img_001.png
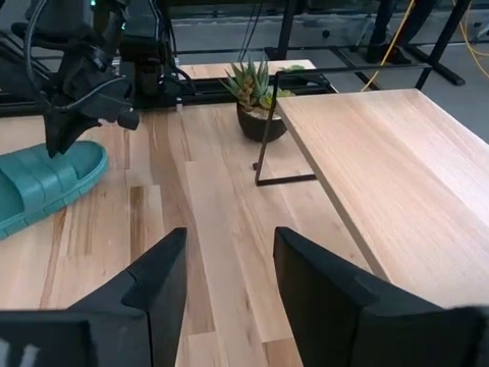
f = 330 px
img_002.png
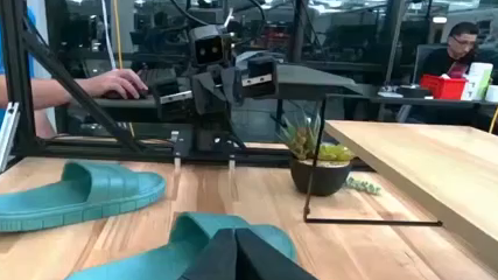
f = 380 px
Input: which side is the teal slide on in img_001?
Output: left
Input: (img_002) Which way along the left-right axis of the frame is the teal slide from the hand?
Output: left
